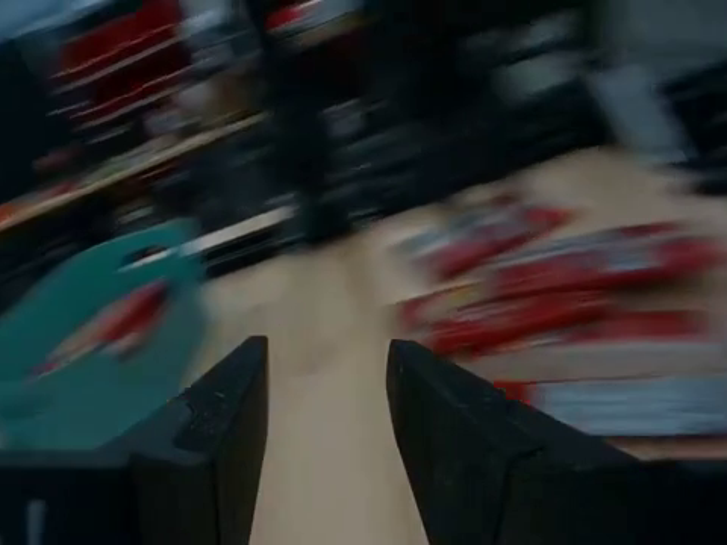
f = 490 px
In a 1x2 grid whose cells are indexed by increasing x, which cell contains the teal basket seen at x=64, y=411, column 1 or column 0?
column 0
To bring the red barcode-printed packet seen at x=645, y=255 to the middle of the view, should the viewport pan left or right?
right
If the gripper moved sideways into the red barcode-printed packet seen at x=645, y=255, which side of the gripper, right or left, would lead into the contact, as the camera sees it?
right
